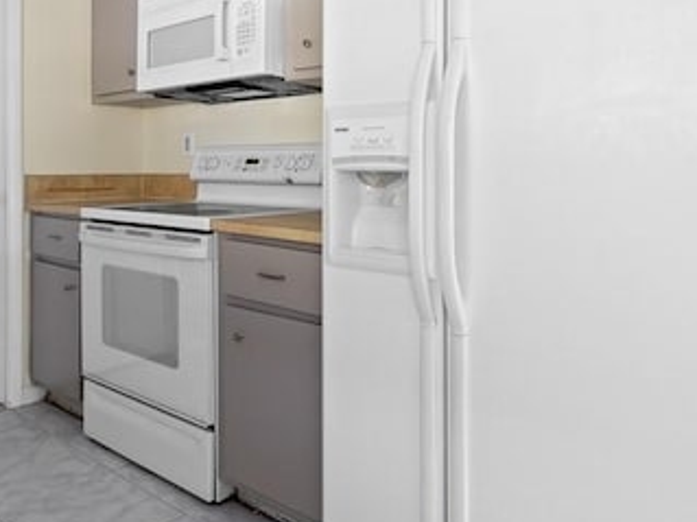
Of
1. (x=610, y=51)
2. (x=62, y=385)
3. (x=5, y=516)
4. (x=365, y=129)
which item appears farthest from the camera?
(x=62, y=385)

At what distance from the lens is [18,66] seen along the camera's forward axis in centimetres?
285

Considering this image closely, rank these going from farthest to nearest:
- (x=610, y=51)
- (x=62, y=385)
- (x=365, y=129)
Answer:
(x=62, y=385) → (x=365, y=129) → (x=610, y=51)

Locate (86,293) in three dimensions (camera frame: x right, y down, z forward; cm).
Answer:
(-104, 13, 262)

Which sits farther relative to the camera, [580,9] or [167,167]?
[167,167]

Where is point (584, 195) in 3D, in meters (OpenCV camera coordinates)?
(0.42, -0.12, 1.26)

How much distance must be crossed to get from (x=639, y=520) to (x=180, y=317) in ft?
4.73

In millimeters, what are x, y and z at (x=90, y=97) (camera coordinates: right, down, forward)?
(-1276, -807, 3157)

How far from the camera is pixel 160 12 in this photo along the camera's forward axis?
102 inches

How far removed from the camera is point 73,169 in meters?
3.13

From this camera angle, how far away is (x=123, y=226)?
94.9 inches

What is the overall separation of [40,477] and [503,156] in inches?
78.4

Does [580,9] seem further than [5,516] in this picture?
No

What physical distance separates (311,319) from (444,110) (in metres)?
0.77

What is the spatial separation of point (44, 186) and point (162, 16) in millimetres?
1028

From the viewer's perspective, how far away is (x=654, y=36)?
1.16m

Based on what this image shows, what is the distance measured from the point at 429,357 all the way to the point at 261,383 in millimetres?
735

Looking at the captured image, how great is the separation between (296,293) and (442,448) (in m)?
0.62

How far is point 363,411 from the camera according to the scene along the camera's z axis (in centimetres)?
162

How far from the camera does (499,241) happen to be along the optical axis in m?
1.36

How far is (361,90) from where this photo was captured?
151 cm

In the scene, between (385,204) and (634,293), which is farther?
(385,204)

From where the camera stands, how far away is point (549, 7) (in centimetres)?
125
